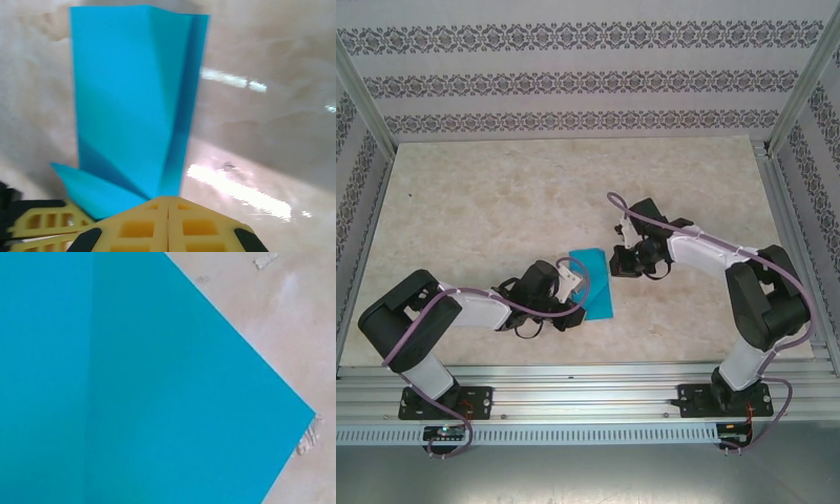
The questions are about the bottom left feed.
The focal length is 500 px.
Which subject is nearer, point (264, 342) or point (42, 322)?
point (42, 322)

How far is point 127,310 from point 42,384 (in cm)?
2.7

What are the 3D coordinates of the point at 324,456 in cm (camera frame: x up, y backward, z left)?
(-2.1, -13.8, -4.2)

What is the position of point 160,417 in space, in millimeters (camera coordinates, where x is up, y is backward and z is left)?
(-8, -105, 2)

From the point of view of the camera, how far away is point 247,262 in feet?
0.46

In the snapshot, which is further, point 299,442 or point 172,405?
point 299,442

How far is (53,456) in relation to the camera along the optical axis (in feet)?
0.29

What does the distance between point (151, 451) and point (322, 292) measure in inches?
3.24

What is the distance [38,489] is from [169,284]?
0.06 m

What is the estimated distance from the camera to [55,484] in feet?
0.28

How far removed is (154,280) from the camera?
4.46 inches

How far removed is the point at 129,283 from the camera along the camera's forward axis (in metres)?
0.11

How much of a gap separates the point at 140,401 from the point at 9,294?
33 millimetres

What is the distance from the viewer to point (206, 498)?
0.11 m

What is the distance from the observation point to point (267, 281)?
142 millimetres

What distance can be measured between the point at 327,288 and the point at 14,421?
10.9 centimetres

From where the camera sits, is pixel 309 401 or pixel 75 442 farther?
pixel 309 401

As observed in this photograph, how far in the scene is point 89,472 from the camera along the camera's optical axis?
0.303 feet

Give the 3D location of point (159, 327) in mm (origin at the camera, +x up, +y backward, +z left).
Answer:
(11, -111, 2)

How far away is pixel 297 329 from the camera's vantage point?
5.68 inches

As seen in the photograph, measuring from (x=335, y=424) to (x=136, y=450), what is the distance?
0.07 m
